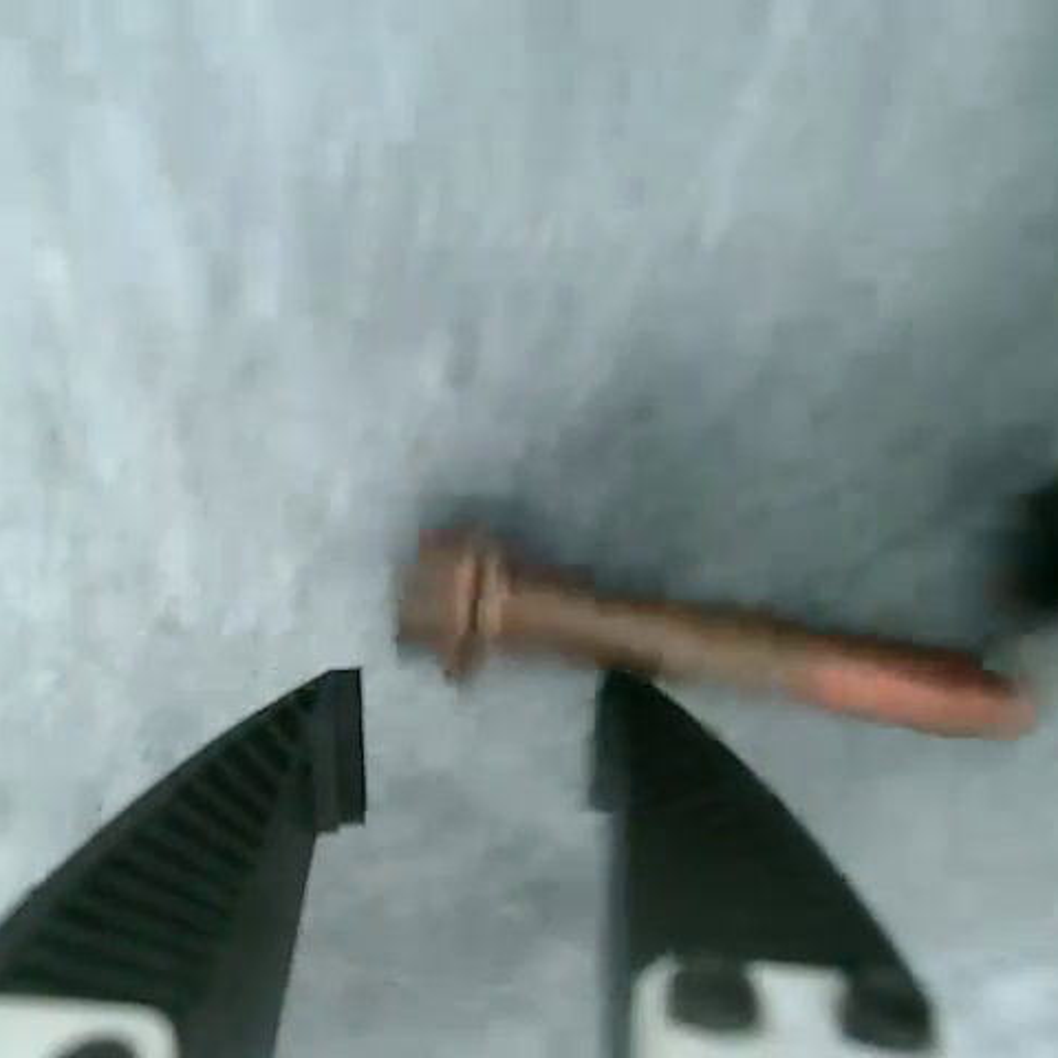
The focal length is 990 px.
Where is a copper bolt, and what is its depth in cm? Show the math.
Pixel: (470, 607)
Edge pixels: (401, 597), (979, 664)
Span in the image = √((979 - 401)² + (664 - 597)²) = 582 px
Real span ≈ 7.1 cm
Distance = focal length × real span / span in the image = 990 × 7.1 / 582 = 12.1 cm
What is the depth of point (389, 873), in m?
0.159
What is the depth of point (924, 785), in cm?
13.6
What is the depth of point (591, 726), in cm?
13.6
